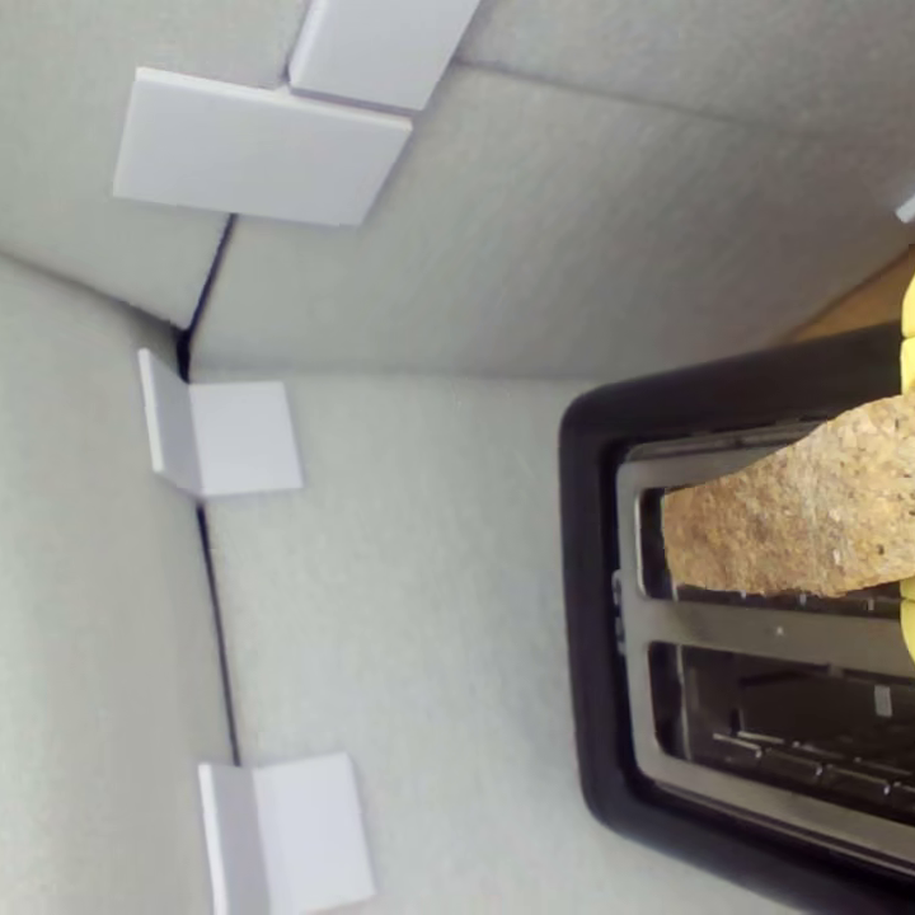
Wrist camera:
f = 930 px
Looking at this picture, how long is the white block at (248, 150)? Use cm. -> approximately 12.4 centimeters
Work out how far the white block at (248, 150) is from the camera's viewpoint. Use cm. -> approximately 43.4 centimeters
